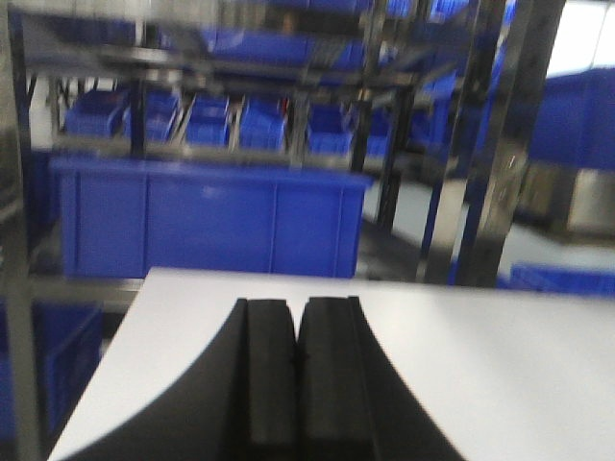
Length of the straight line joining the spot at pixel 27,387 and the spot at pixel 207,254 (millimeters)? ~381 millimeters.
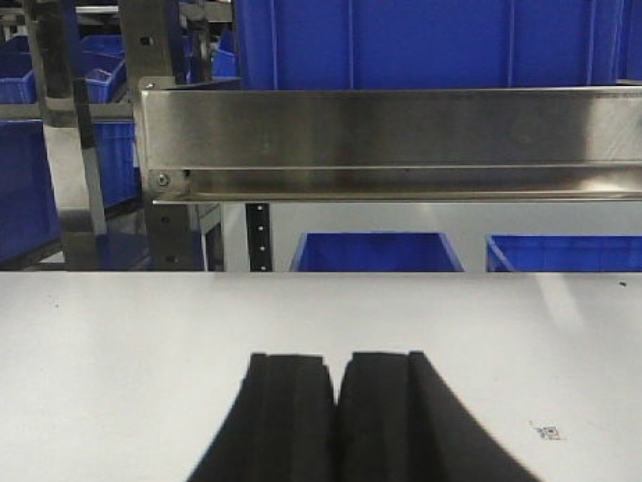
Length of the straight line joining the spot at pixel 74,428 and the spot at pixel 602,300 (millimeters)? ~422 millimeters.
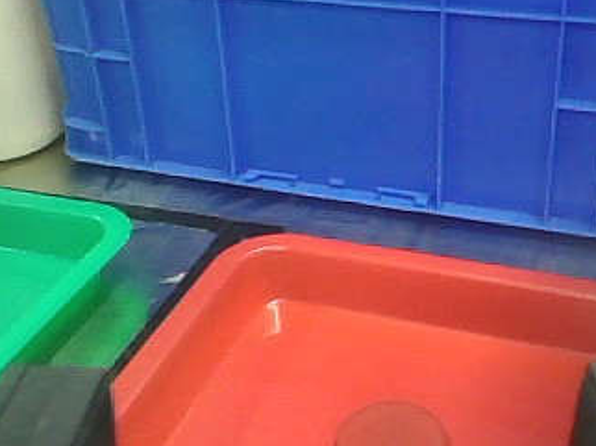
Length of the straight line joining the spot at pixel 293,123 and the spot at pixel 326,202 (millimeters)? ~56 millimeters.
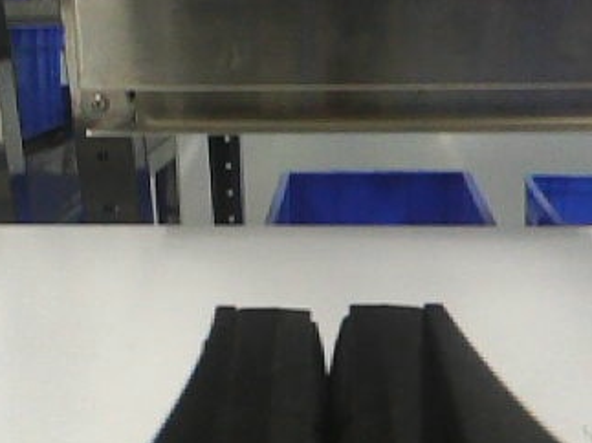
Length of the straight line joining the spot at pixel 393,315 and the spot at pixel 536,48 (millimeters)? ~502 millimeters.
